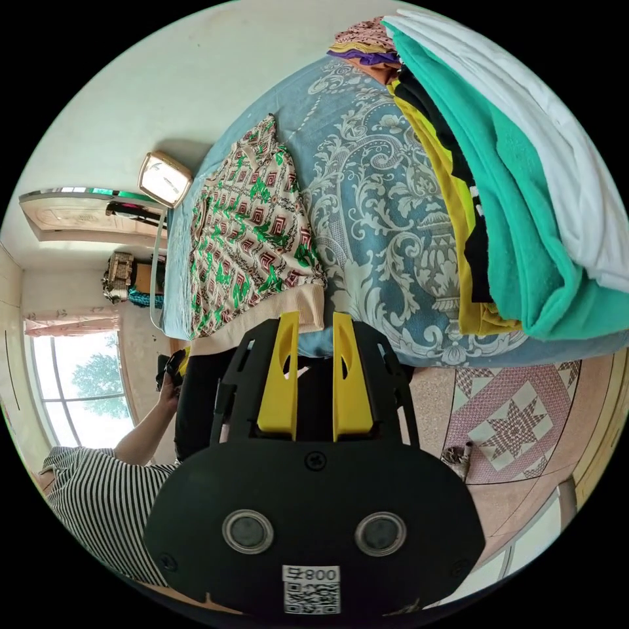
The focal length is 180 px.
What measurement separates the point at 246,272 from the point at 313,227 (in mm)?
176

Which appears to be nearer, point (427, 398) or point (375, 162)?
point (375, 162)

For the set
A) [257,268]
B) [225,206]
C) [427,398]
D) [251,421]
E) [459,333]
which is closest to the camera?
[251,421]

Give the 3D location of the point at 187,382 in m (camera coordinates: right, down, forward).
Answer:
(-0.373, 0.185, 0.456)

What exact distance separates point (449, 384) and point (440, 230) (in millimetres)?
723

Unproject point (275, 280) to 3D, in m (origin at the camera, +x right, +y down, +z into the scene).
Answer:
(-0.068, -0.072, 0.321)

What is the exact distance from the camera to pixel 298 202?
11.27 inches

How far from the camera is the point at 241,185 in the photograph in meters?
0.428

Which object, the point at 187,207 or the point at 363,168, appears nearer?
the point at 363,168

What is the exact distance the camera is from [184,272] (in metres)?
0.757

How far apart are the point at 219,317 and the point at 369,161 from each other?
1.588 ft

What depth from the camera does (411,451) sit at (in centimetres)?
4.5

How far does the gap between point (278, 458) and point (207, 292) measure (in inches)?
24.08

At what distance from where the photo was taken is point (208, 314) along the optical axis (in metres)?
0.519

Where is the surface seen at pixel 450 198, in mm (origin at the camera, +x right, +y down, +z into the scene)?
(160, -142, 152)

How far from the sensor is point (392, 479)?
0.039 meters

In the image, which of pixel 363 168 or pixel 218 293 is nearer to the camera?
pixel 363 168

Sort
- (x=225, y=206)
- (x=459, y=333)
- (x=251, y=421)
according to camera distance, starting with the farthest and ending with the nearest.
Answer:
1. (x=225, y=206)
2. (x=459, y=333)
3. (x=251, y=421)

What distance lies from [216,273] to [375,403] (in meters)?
0.562

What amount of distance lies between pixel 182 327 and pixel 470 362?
101.6cm

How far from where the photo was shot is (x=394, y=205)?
0.656ft

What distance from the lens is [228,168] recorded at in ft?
1.627

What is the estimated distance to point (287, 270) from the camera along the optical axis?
0.303 metres
